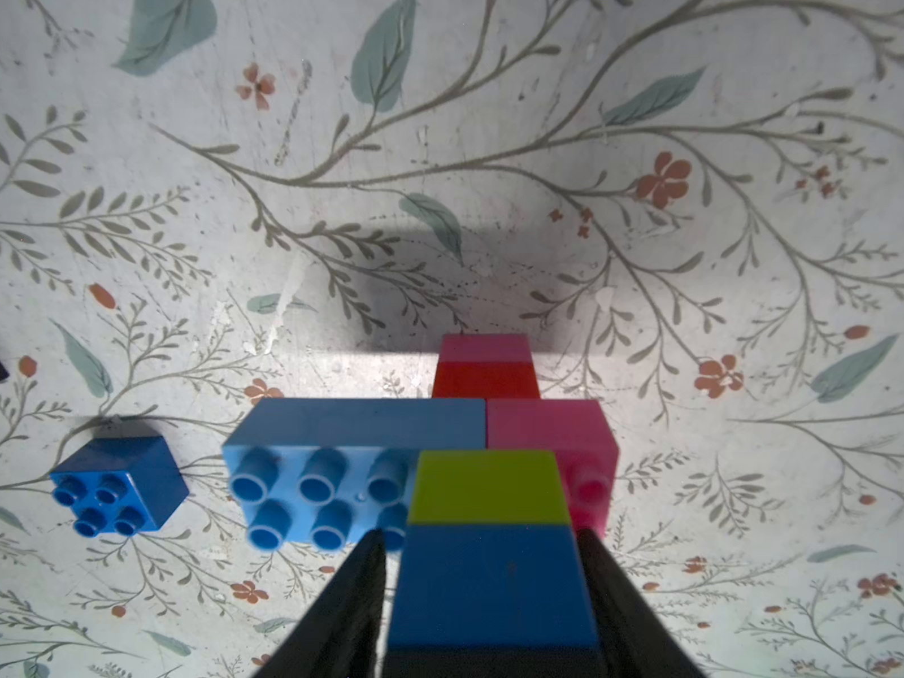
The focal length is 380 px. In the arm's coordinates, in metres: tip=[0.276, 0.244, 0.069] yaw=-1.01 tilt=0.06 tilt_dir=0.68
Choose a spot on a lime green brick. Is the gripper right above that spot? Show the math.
Lime green brick: at (474, 486)
Going straight down, the gripper lands at: (488, 400)
Offset right in the image ≈ -0.003 m
Offset up in the image ≈ 0.025 m (measured in the arm's xy plane; from this camera angle, the point appears below the landing spot)
Image right, in the arm's axes = (cos(yaw), sin(yaw)) = (cos(-1.01), sin(-1.01)) = (0.532, -0.847)
Image up, in the arm's axes = (-sin(yaw), cos(yaw)) = (0.847, 0.532)
Move = offset right · image right + offset up · image up = -0.003 · (0.532, -0.847) + 0.025 · (0.847, 0.532) = (0.020, 0.016) m
Goal = tip + move = (0.276, 0.244) + (0.020, 0.016) = (0.296, 0.260) m
Distance to move = √(0.020² + 0.016²) = 0.026 m
Lined up (within 0.02 m)? 0.026 ≥ 0.02, so no
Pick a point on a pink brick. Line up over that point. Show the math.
Pink brick: at (463, 347)
Going straight down, the gripper lands at: (488, 400)
Offset right in the image ≈ -0.009 m
Offset up in the image ≈ 0.027 m
Image right, in the arm's axes = (cos(yaw), sin(yaw)) = (cos(-1.01), sin(-1.01)) = (0.532, -0.847)
Image up, in the arm's axes = (-sin(yaw), cos(yaw)) = (0.847, 0.532)
Move = offset right · image right + offset up · image up = -0.009 · (0.532, -0.847) + 0.027 · (0.847, 0.532) = (0.018, 0.022) m
Goal = tip + move = (0.276, 0.244) + (0.018, 0.022) = (0.294, 0.266) m
Distance to move = √(0.018² + 0.022²) = 0.028 m
Lined up already (within 0.02 m)? 0.028 ≥ 0.02, so no
